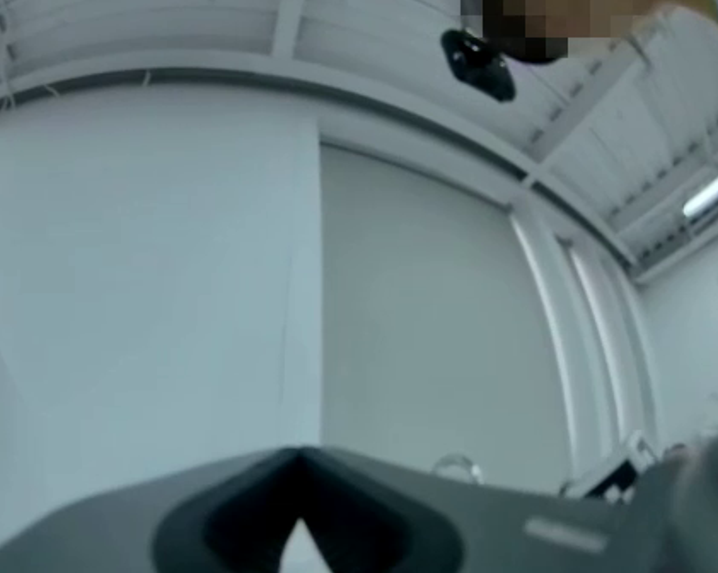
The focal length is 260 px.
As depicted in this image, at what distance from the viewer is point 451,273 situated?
3.908 ft

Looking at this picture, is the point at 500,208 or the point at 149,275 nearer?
the point at 149,275

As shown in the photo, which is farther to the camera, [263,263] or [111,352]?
[263,263]

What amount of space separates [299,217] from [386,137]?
93.6cm

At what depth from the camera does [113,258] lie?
47.0 centimetres

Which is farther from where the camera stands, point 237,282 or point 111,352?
point 237,282

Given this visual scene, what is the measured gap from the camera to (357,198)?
46.23 inches

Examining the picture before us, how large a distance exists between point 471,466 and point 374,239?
0.85m

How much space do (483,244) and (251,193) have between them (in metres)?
1.26

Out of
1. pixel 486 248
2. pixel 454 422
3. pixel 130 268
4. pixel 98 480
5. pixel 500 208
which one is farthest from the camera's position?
pixel 500 208

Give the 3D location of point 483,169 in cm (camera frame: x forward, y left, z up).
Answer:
(162.2, -82.4, 75.7)

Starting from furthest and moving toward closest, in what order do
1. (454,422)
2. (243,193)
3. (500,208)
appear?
1. (500,208)
2. (454,422)
3. (243,193)

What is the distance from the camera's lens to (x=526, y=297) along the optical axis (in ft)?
4.67

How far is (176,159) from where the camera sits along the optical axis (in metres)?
0.72

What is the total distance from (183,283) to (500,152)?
198.4 cm

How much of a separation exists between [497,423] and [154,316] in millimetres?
1213

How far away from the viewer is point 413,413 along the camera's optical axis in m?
0.78

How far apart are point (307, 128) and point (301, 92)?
39.8 cm

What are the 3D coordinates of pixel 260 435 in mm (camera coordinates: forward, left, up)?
(439, 191, -305)

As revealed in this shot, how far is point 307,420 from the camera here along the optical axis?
0.50 metres

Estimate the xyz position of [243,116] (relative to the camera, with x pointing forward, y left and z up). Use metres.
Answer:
(0.976, 0.470, 0.778)

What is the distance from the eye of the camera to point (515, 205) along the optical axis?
6.085 ft

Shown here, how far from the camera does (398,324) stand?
916 millimetres
